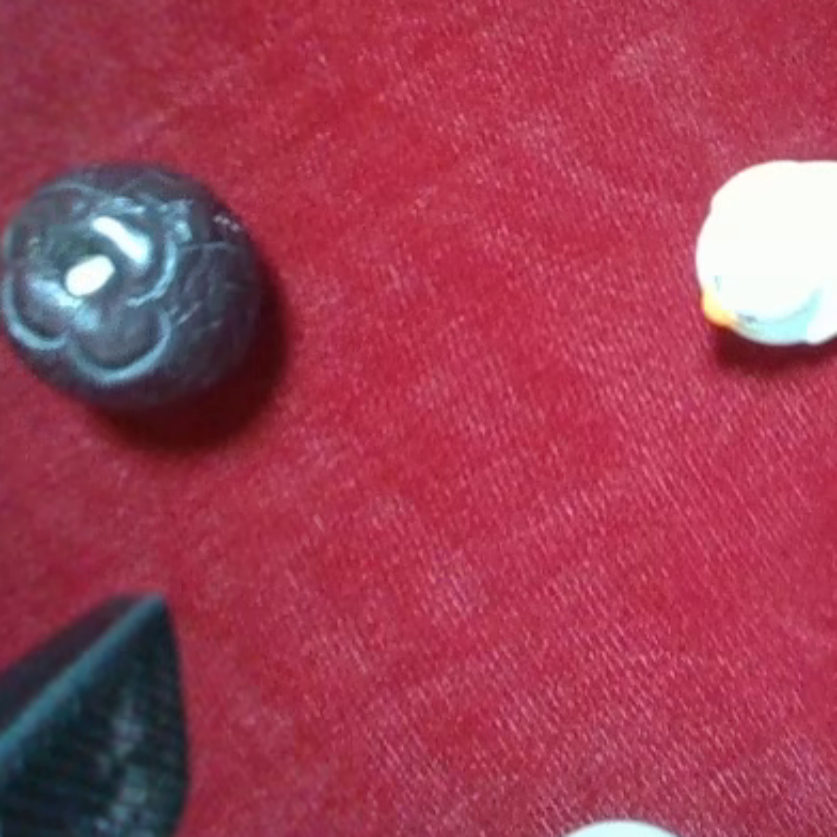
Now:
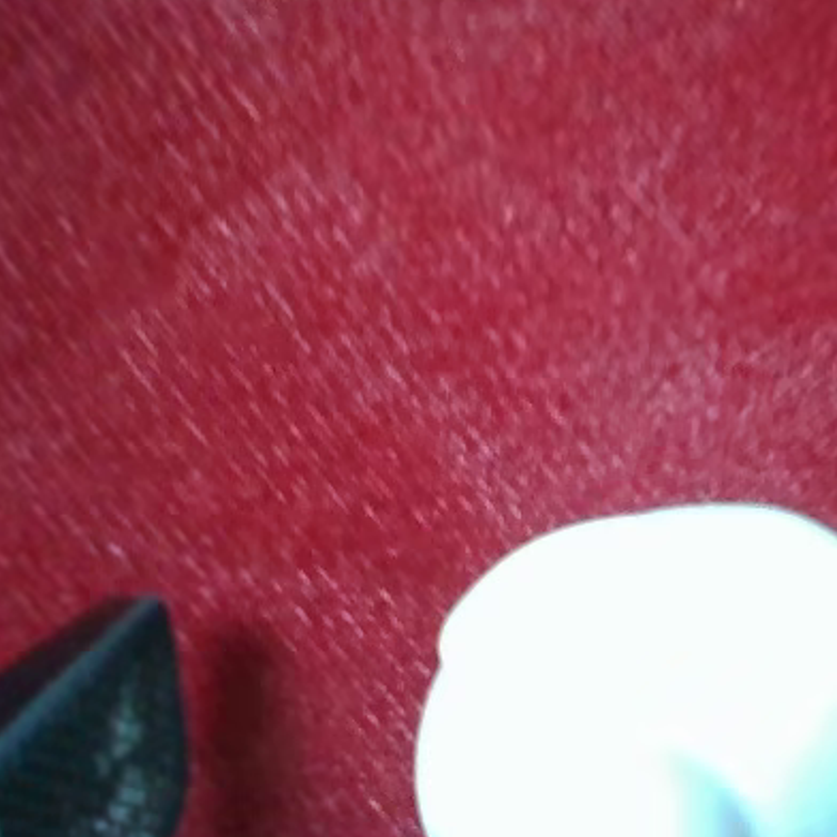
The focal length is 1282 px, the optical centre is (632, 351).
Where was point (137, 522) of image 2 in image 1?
[583, 163]
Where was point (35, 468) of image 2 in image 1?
[545, 137]
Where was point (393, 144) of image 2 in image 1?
[701, 24]
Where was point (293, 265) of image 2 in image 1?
[656, 68]
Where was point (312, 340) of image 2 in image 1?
[660, 99]
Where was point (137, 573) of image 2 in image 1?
[580, 184]
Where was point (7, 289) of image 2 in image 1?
[543, 65]
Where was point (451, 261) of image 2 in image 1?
[718, 73]
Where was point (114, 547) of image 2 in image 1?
[572, 172]
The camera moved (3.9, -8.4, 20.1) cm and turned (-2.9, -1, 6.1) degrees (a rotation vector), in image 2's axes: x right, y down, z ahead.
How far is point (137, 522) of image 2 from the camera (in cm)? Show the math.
In image 1: (583, 163)
Lens distortion: small
Without the rotation = (583, 163) rotated by (2.9, 1, -6.1) degrees = (582, 102)
Parallax in x = 582 - 137 = 445 px
Pixels from centre = 582 - 632 = -50 px
Depth = (focal length * move right - pixels from centre * move ahead) / parallax = (1282 * 3.9 - (-50) * 20.1) / 445 = (4999.8 - (-1005)) / 445 = 6004.8 / 445 = 13.5 cm
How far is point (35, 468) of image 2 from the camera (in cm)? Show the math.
In image 1: (545, 137)
Lens distortion: small
Without the rotation = (545, 137) rotated by (2.9, 1, -6.1) degrees = (541, 79)
Parallax in x = 541 - 35 = 506 px
Pixels from centre = 541 - 632 = -91 px
Depth = (focal length * move right - pixels from centre * move ahead) / parallax = (1282 * 3.9 - (-91) * 20.1) / 506 = (4999.8 - (-1829.1)) / 506 = 6828.9 / 506 = 13.5 cm
